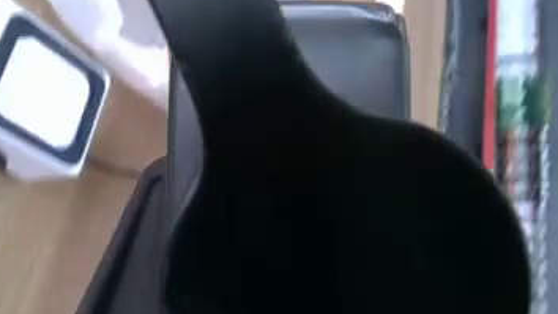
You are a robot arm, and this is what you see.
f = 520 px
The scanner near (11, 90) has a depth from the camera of 32.2 centimeters.
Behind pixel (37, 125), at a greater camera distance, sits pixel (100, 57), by 13.6 centimeters.
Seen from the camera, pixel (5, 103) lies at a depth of 31.9 centimeters.
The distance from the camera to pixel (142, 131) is 53.2 centimeters.
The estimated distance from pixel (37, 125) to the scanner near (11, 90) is 2.8 centimeters.
